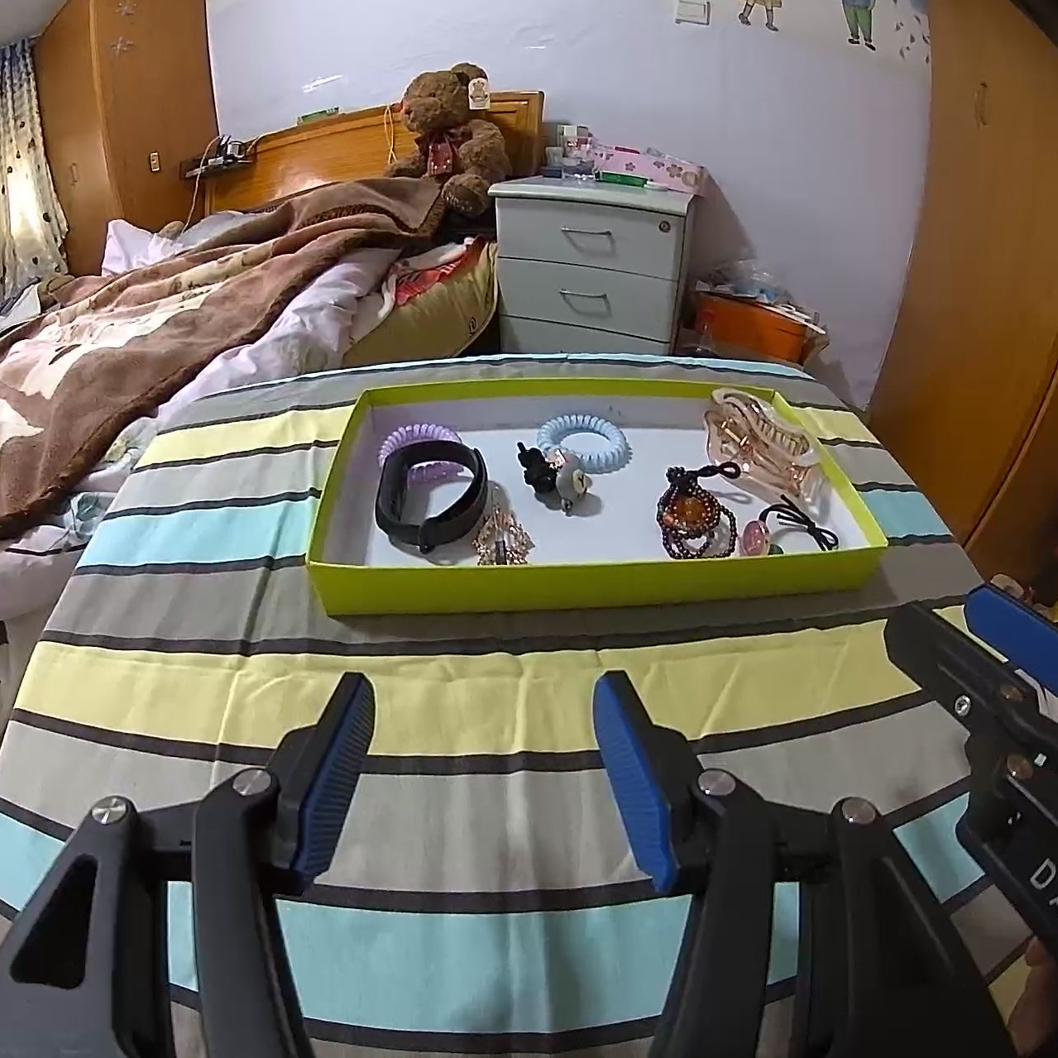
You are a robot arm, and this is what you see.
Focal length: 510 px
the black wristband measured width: 5 centimeters
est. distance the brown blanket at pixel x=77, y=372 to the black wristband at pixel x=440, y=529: 74 centimeters
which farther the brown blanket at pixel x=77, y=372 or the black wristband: the brown blanket
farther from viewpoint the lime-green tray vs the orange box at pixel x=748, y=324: the orange box
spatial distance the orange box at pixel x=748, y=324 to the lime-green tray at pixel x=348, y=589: 121 centimeters
